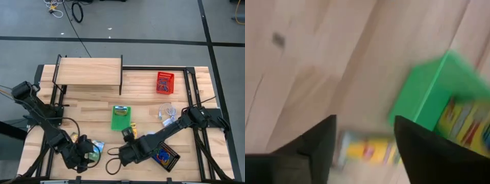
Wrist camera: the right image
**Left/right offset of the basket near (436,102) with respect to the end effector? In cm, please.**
right 11.9 cm

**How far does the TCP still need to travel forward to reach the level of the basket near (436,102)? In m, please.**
0.141 m

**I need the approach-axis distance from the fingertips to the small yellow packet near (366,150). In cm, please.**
6.8 cm

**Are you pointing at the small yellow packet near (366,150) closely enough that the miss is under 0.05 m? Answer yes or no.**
no

